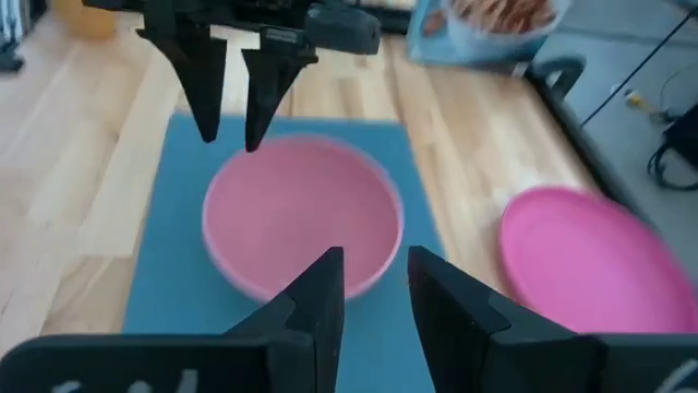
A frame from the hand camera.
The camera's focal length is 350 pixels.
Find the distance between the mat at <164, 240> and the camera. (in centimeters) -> That's 31.1cm.
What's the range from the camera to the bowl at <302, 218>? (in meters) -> I'd estimate 0.307m.
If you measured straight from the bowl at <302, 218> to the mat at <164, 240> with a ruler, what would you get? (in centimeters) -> approx 12.4cm
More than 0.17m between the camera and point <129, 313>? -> Yes
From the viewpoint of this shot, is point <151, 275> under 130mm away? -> No
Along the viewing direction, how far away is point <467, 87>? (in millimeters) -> That's 544mm.
